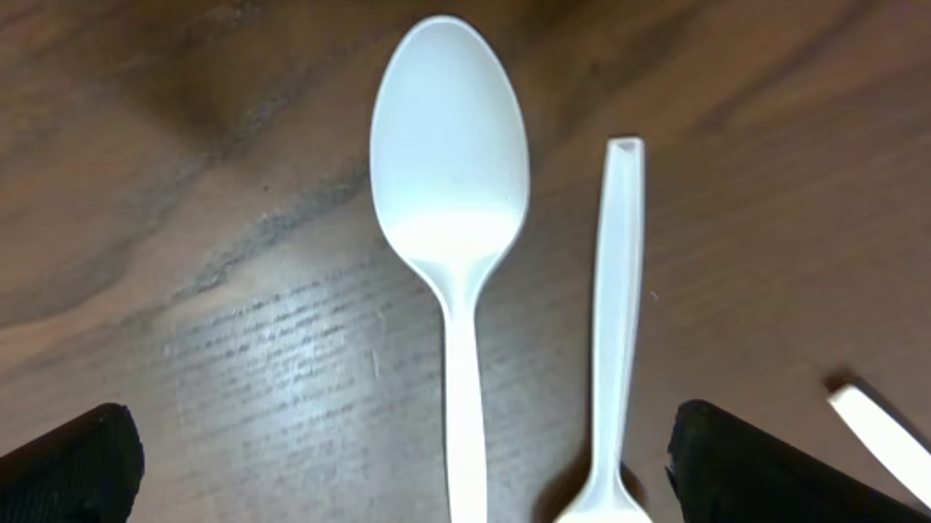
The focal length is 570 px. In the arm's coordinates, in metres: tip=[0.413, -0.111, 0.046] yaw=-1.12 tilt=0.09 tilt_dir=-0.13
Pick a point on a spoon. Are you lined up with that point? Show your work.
Spoon: pixel (447, 150)
Going straight down, the gripper lands at: (383, 299)
Offset right in the image ~ 0.015 m
Offset up in the image ~ 0.040 m
Image right, in the arm's axes = (cos(yaw), sin(yaw)) = (cos(-1.12), sin(-1.12)) = (0.436, -0.900)
Image up, in the arm's axes = (-sin(yaw), cos(yaw)) = (0.900, 0.436)
Move = offset right * image right + offset up * image up = 0.015 * (0.436, -0.900) + 0.040 * (0.900, 0.436) = (0.043, 0.004) m
New position = tip + move = (0.413, -0.111) + (0.043, 0.004) = (0.456, -0.107) m
Distance to move = sqrt(0.043**2 + 0.004**2) = 0.043 m
Lined up (within 0.02 m)? 0.043 >= 0.02, so no
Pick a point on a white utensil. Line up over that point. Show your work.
White utensil: pixel (890, 441)
Going straight down, the gripper lands at: (383, 299)
Offset right in the image ~ 0.152 m
Offset up in the image ~ -0.049 m
Image right, in the arm's axes = (cos(yaw), sin(yaw)) = (cos(-1.12), sin(-1.12)) = (0.436, -0.900)
Image up, in the arm's axes = (-sin(yaw), cos(yaw)) = (0.900, 0.436)
Move = offset right * image right + offset up * image up = 0.152 * (0.436, -0.900) + (-0.049) * (0.900, 0.436) = (0.022, -0.158) m
New position = tip + move = (0.413, -0.111) + (0.022, -0.158) = (0.435, -0.269) m
Distance to move = sqrt(0.022**2 + (-0.158)**2) = 0.160 m
Lined up already (within 0.02 m)? 0.160 >= 0.02, so no
